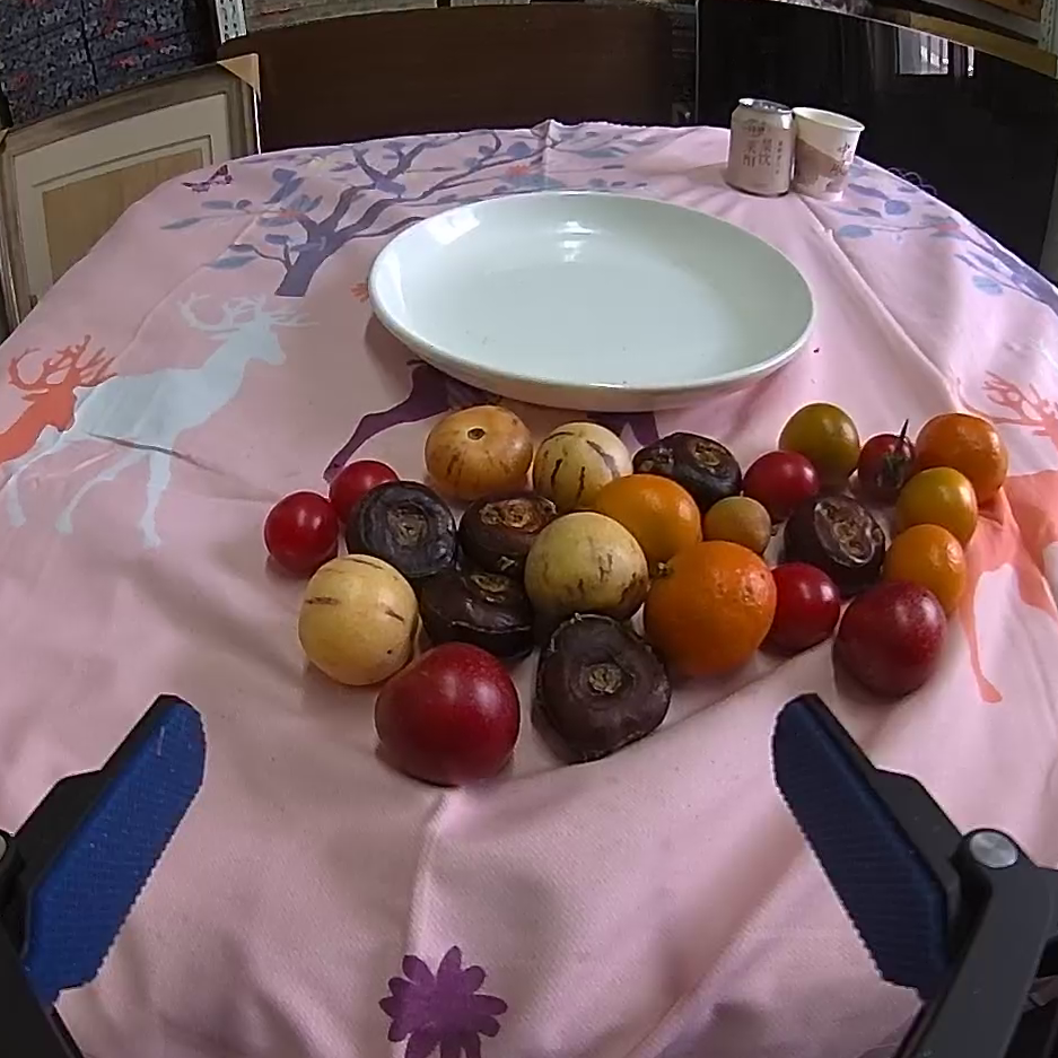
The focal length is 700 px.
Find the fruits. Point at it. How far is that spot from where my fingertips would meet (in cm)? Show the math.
Where the fingertips would meet: pixel (485, 691), depth ≈ 13.1 cm
Fruits: pixel (611, 558), depth ≈ 21.4 cm
Ahead = object depth - fingertip depth = 21.4 - 13.1 = 8.3 cm
Right of the fingertips ≈ 3.9 cm
Down from the fingertips ≈ -2.0 cm
Total distance = sqrt(ahead^2 + right^2 + down^2) = sqrt(8.3^2 + 3.9^2 + (-2.0)^2) = 9.4 cm
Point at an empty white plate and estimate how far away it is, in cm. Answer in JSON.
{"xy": [594, 298], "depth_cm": 40.7}
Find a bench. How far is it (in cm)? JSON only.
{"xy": [272, 897], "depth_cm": 16.4}
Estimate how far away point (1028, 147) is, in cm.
107.8
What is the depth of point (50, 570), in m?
0.257
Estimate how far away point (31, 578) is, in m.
0.253
